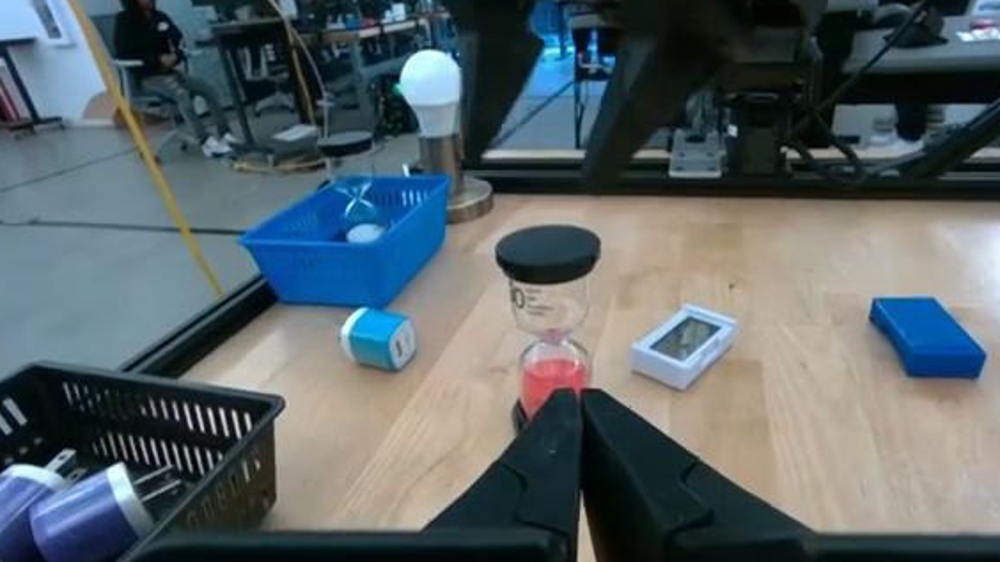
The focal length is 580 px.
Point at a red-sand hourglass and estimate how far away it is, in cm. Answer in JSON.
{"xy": [552, 328], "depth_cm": 25.6}
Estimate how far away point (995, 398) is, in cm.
28.2
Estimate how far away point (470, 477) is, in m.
0.265
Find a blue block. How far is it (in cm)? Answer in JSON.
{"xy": [928, 334], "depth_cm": 30.5}
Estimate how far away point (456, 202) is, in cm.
55.4
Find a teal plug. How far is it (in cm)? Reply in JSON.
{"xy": [378, 339], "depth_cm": 33.3}
